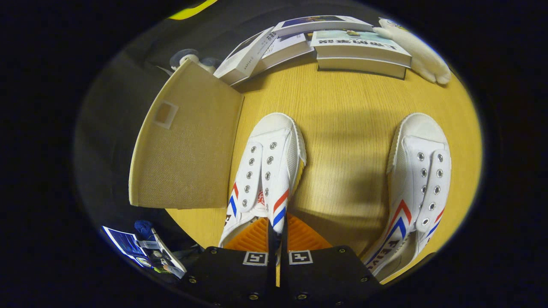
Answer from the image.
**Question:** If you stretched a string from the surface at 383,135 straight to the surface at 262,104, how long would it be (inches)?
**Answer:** Roughly 8.7 in

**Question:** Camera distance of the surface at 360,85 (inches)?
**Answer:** Roughly 6.5 in

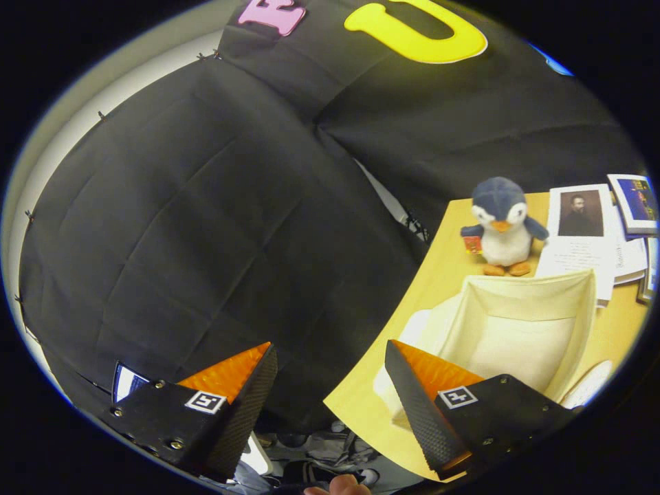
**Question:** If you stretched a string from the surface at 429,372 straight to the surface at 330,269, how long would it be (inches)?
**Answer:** Roughly 34.1 in

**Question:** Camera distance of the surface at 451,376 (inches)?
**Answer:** Roughly 3.2 in

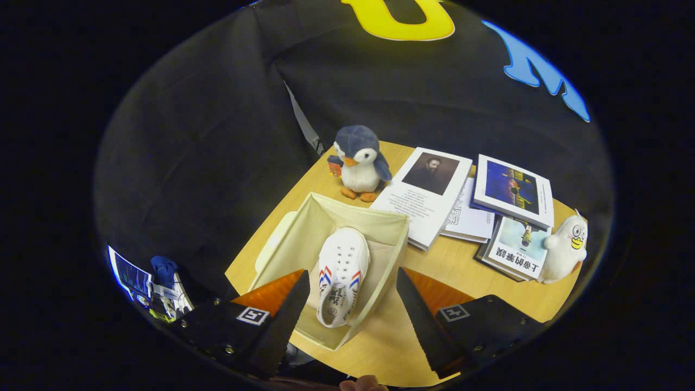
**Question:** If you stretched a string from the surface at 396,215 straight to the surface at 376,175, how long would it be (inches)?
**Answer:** Roughly 7.9 in

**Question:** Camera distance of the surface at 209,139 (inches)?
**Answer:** Roughly 23.3 in

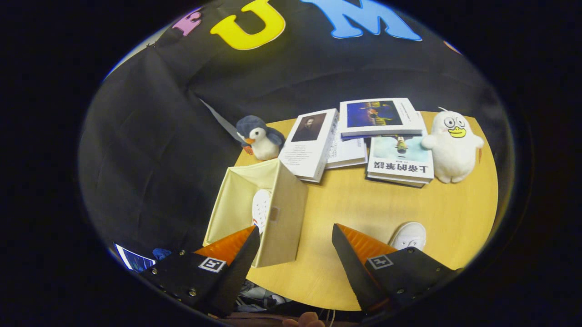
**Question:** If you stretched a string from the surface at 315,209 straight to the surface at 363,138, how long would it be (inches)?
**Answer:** Roughly 10.5 in

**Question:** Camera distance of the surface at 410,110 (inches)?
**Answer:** Roughly 12.1 in

